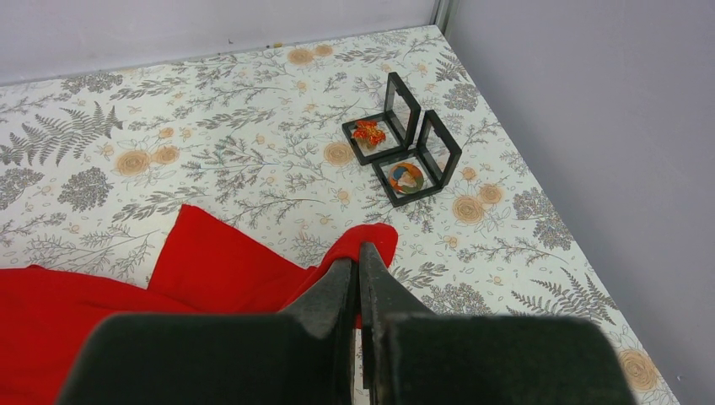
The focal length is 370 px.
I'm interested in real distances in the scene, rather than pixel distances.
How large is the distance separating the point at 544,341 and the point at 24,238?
537 mm

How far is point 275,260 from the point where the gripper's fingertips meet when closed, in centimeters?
27.5

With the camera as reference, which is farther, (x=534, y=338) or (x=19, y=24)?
(x=19, y=24)

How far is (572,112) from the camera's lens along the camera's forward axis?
438 millimetres

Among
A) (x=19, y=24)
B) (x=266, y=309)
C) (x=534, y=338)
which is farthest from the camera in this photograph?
(x=19, y=24)

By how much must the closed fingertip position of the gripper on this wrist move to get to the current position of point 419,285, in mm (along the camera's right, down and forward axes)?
(65, 69, 254)

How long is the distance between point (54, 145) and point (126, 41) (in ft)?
0.60

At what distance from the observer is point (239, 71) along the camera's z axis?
1.819 feet

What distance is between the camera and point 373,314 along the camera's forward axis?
7.6cm

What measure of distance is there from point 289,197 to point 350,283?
0.36 metres

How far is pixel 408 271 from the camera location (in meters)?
0.41

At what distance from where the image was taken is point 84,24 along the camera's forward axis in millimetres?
494

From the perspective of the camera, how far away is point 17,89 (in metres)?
0.51

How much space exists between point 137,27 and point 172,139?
0.606 ft

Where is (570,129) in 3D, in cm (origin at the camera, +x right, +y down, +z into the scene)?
(25.7, -9.5, 44.5)

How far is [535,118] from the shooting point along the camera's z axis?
0.49 metres

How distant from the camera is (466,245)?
1.413ft

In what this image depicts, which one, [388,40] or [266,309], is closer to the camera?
[266,309]

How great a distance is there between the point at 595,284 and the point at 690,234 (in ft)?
0.35

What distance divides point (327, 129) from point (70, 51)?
387 mm

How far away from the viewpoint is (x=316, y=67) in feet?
1.86

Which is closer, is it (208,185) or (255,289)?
(255,289)

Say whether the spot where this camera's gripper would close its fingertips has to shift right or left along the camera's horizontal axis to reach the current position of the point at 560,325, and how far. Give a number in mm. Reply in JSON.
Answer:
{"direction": "right", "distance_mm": 19}

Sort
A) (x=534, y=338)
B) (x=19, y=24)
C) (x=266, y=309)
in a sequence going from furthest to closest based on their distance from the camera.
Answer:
(x=19, y=24)
(x=266, y=309)
(x=534, y=338)

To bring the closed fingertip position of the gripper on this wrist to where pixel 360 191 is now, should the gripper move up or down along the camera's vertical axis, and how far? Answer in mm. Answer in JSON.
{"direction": "up", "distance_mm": 38}

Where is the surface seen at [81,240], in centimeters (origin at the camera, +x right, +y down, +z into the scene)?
(-31.3, 3.7, 40.4)

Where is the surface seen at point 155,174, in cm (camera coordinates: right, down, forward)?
(-25.7, -4.1, 45.3)
